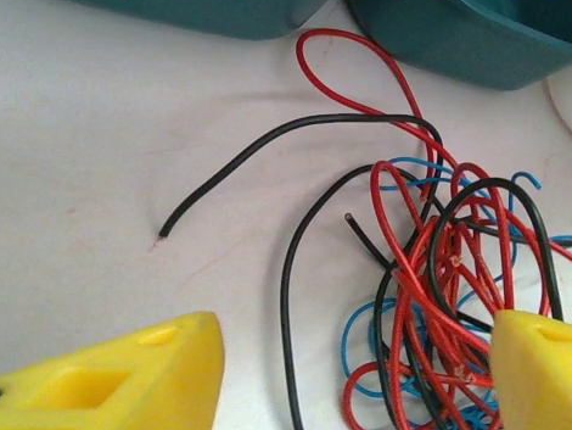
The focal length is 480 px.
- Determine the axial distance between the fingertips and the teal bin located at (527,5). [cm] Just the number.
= 27.6
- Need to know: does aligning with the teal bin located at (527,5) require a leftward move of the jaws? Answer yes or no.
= no
